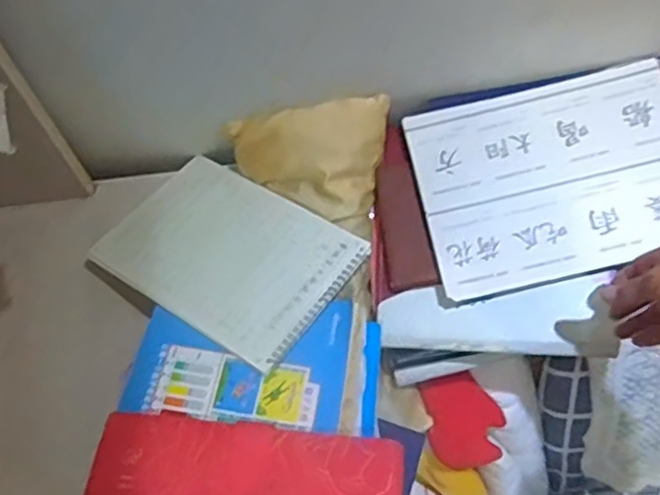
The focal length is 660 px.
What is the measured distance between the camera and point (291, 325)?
0.69 meters

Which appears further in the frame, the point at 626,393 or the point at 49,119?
the point at 626,393

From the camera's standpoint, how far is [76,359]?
75.0 centimetres

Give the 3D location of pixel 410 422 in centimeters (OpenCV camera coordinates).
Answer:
(9.9, 21.7, 82.1)

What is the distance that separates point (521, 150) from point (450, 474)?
47.6 cm

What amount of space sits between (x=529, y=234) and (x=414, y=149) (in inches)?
6.29

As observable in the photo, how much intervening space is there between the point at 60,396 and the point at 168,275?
0.19 m

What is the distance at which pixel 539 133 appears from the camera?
0.75m

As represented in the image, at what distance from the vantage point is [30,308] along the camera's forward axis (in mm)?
755

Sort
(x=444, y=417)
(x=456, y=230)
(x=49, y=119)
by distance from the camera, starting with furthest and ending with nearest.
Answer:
(x=444, y=417)
(x=456, y=230)
(x=49, y=119)

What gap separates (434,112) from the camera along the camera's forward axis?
765 mm

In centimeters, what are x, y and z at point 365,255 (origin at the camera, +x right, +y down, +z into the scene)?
(3.9, 0.9, 72.9)

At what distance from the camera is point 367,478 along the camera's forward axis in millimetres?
582

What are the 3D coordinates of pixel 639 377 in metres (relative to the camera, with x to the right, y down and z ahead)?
(0.390, 0.163, 0.842)

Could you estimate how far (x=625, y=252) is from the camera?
0.71 metres

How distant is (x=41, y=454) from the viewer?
0.72 meters

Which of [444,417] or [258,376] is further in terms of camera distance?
[444,417]

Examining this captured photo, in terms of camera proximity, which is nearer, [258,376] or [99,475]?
[99,475]

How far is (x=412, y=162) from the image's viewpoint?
30.12 inches

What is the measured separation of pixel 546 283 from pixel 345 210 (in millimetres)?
238

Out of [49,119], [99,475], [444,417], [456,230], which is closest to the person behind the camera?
[99,475]

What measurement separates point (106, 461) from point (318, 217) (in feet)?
1.10

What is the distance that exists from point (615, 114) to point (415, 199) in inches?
9.49
